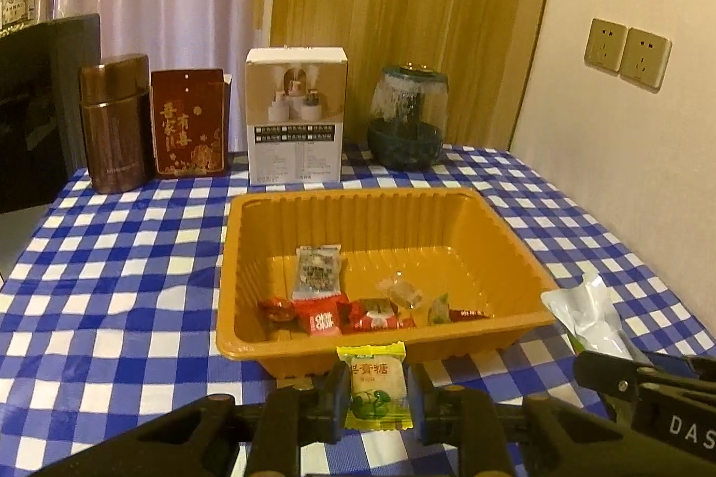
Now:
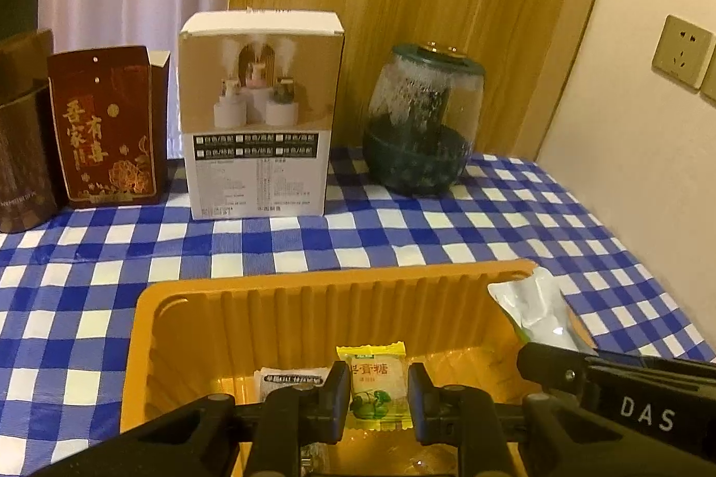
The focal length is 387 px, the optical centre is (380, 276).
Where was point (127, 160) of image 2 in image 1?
[205, 144]
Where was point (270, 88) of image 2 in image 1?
[304, 96]
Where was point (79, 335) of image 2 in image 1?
[177, 241]
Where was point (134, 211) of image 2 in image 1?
[207, 181]
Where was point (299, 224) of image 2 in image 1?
[324, 186]
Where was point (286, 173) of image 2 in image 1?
[314, 152]
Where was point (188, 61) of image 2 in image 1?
[251, 79]
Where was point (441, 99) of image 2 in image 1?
[415, 100]
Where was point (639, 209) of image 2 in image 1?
[585, 173]
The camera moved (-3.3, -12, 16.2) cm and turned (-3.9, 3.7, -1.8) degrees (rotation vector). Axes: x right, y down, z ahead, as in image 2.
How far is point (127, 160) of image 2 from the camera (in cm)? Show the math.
Match in image 1: (205, 144)
Lens distortion: too large to triangulate
Depth ≈ 30.4 cm
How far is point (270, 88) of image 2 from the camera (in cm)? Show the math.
Match in image 1: (304, 96)
Lens distortion: too large to triangulate
Depth ≈ 27.9 cm
